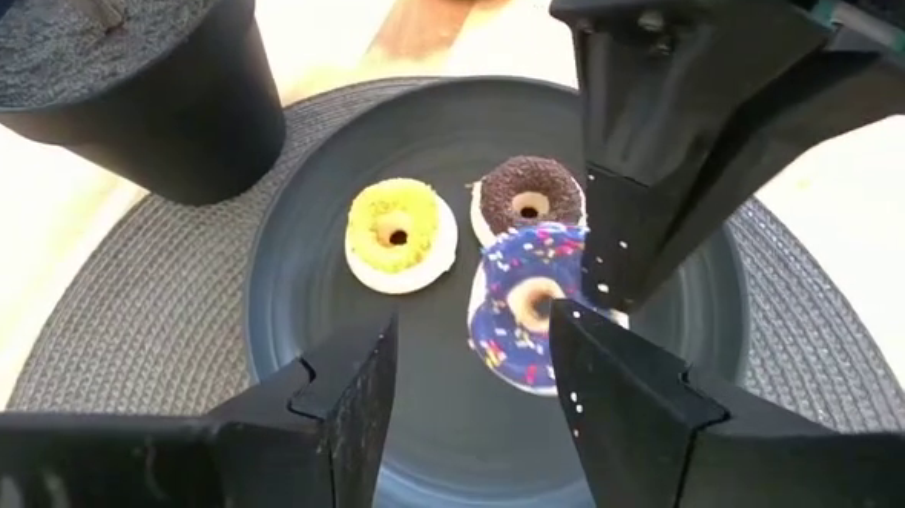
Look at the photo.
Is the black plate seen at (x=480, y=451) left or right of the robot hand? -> right
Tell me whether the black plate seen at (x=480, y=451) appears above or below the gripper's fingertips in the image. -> below
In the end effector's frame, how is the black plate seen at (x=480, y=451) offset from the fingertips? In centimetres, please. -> 1.3 cm right, 8.4 cm down and 5.1 cm forward
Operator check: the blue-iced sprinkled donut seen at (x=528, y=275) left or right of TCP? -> right
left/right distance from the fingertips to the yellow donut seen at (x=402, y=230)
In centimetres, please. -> 1.7 cm left
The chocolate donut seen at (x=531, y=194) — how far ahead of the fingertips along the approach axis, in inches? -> approx. 4.5 in
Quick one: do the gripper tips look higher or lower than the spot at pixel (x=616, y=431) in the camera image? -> higher
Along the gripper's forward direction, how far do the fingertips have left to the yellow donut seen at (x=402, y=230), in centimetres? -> approx. 11.0 cm
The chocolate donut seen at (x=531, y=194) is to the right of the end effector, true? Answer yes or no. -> yes
